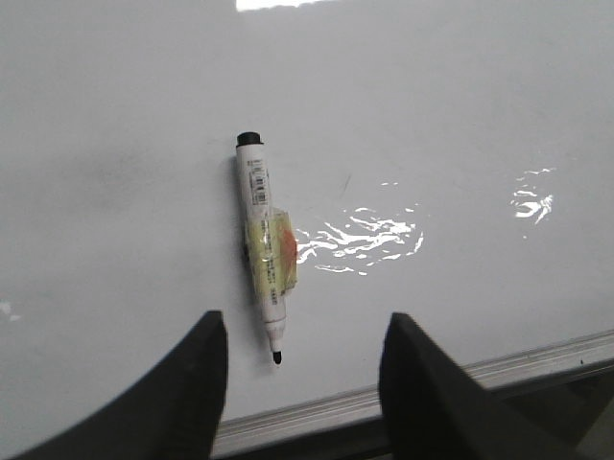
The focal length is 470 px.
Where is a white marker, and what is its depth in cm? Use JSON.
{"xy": [262, 230], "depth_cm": 25.9}
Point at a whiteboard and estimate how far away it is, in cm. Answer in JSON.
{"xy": [461, 114], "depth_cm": 30.3}
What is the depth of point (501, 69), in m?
0.308
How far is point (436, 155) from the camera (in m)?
0.300
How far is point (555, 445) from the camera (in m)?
0.065
